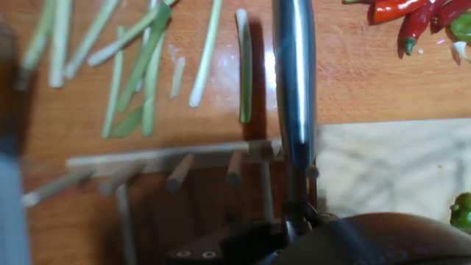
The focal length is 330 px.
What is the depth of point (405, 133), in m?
0.30
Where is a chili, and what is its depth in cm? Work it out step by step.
Position in the image: (421, 15)
Edge pixels: (409, 15), (426, 27)
Apparent size = sqrt((426 - 409)**2 + (27 - 15)**2) = 21 px
True size ~ 1.8 cm
Distance from the camera = focal length * true size / apparent size = 330 * 1.8 / 21 = 28.3 cm
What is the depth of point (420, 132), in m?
0.30
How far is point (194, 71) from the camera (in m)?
0.30
